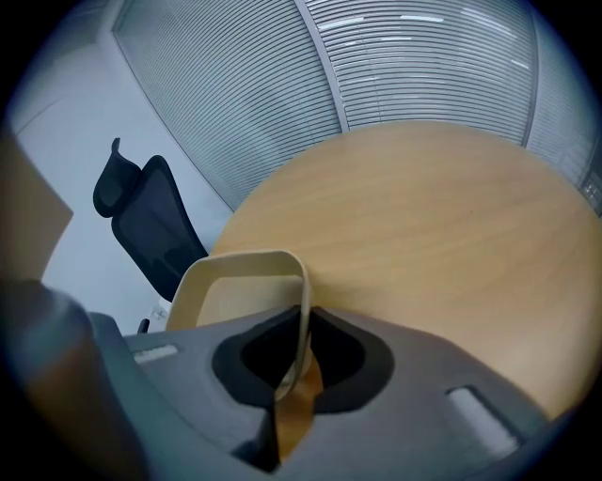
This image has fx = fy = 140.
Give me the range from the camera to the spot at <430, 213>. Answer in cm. It's roughly 15.7 cm from the lens.
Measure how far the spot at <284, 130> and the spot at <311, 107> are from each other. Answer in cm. That's roughly 19.1 cm.
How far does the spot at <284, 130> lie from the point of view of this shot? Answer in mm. The depth is 662 mm.
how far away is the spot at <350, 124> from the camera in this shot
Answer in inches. That's 22.2 in.
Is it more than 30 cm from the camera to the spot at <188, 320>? No.
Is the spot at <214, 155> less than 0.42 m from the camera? No.
